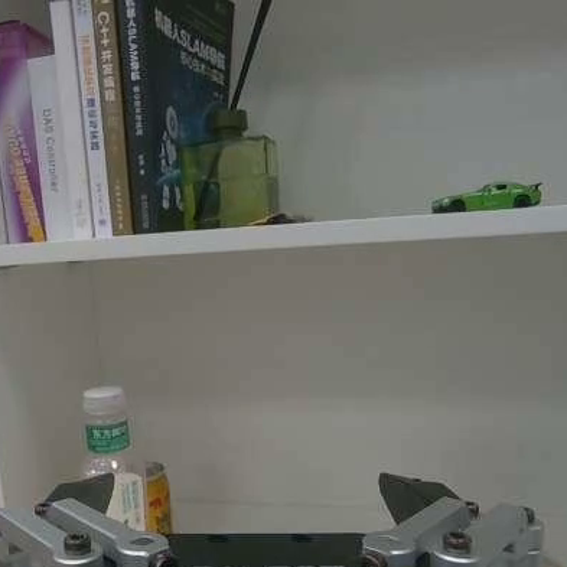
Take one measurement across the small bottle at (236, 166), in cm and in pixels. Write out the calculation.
Actual span ~ 9.3 cm
Edge pixels: (182, 170), (276, 164)
Span in pixels = sqrt((276 - 182)**2 + (170 - 164)**2) = 94 px
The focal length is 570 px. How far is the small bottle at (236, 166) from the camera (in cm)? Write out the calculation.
Depth = focal length * actual span / span in pixels = 570 * 9.3 / 94 = 56.4 cm
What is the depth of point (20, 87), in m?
0.529
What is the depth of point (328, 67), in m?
0.631
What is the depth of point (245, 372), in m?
0.720
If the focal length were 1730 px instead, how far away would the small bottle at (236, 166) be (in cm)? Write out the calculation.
Depth = focal length * actual span / span in pixels = 1730 * 9.3 / 94 = 171.2 cm
